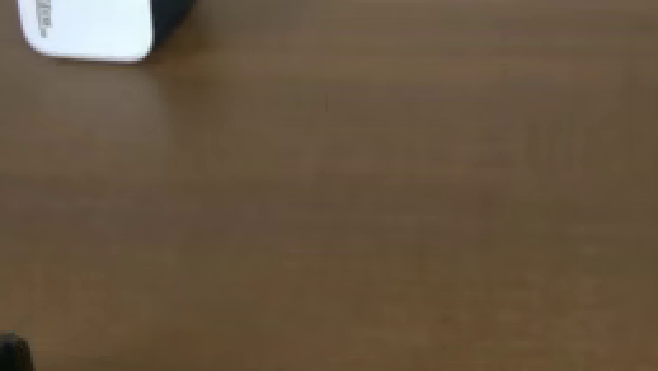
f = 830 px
> Which is farther from the spot the photo was taken from, the spot at pixel (611,367) or the spot at pixel (395,69)?
spot at pixel (395,69)
> depth from camera for the spot at pixel (590,148)
[inches] Leave out the unit.
16.9
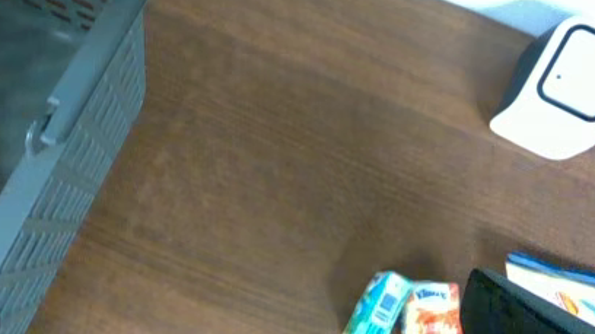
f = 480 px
> depth from camera for the spot at pixel (140,254)
[inches] Leave out the unit.
18.8
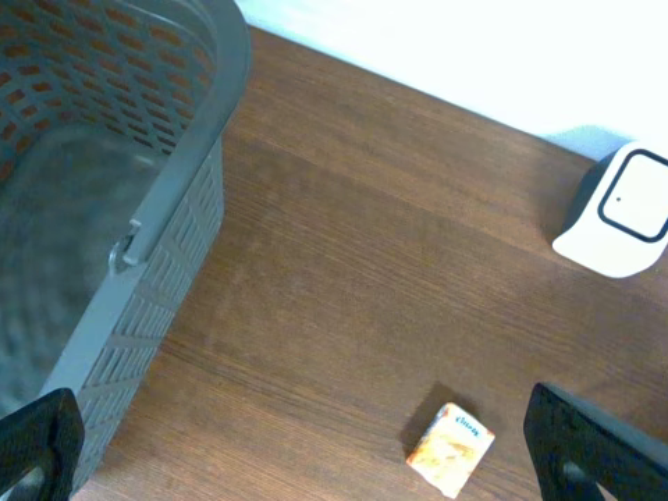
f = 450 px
> depth from camera for the spot at pixel (482,74)
[inches] Leave out the unit.
21.2
